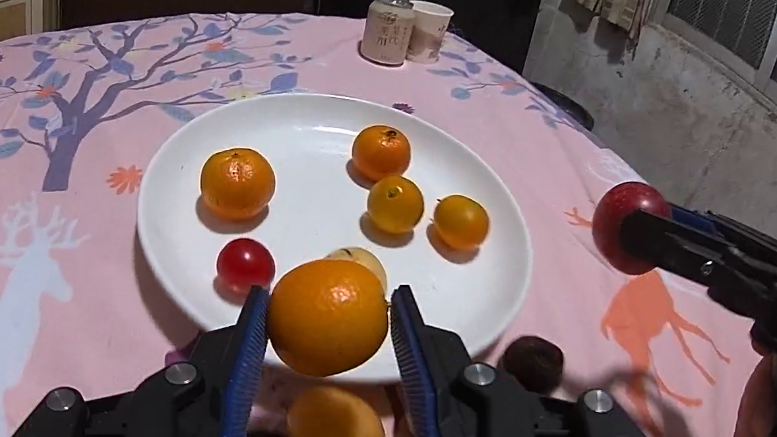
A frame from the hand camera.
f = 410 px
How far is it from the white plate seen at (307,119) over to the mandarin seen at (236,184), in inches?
5.1 inches
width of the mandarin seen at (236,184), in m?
0.046 metres
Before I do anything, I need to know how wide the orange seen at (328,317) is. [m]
0.035 metres
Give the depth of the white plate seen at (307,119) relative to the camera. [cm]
34.6 centimetres
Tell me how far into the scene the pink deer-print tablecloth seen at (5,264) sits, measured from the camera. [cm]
19.6 centimetres
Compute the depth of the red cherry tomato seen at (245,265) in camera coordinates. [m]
0.203 metres
